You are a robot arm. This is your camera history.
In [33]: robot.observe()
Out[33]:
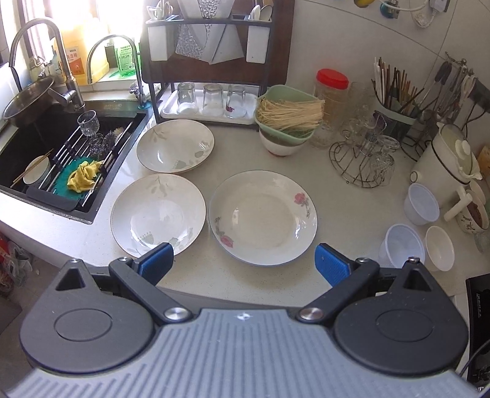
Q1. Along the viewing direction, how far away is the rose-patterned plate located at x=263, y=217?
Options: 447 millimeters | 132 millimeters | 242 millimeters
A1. 447 millimeters

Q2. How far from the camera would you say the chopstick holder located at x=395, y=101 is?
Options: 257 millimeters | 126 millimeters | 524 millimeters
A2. 524 millimeters

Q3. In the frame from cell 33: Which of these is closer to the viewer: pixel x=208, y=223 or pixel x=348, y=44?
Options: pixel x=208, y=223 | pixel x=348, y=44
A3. pixel x=208, y=223

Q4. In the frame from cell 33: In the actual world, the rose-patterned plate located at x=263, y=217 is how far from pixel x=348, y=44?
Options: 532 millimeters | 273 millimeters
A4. 532 millimeters

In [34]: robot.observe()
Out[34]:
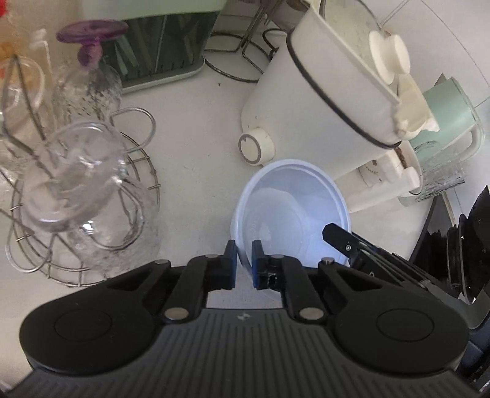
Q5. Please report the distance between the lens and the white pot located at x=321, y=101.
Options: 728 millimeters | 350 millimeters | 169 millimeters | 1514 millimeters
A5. 169 millimeters

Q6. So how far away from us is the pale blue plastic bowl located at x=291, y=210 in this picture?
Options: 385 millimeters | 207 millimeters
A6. 207 millimeters

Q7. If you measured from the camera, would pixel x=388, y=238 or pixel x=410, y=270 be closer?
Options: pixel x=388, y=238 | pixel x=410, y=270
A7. pixel x=410, y=270

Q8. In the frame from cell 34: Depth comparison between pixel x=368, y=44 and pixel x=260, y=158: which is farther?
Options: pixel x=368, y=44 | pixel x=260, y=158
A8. pixel x=260, y=158

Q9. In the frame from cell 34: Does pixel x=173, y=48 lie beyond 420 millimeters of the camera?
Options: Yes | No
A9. No

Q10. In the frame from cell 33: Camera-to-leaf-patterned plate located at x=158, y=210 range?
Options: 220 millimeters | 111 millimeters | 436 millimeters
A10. 436 millimeters

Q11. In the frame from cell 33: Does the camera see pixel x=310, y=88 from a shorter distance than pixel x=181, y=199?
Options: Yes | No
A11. No

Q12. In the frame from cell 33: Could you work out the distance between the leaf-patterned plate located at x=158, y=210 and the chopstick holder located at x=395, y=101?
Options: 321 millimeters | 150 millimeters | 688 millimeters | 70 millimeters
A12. 688 millimeters

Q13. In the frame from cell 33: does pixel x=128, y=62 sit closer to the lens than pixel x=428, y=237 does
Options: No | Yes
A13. No

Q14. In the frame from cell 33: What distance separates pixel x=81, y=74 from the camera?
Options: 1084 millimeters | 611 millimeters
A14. 611 millimeters

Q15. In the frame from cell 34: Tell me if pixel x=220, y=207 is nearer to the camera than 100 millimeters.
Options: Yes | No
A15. No

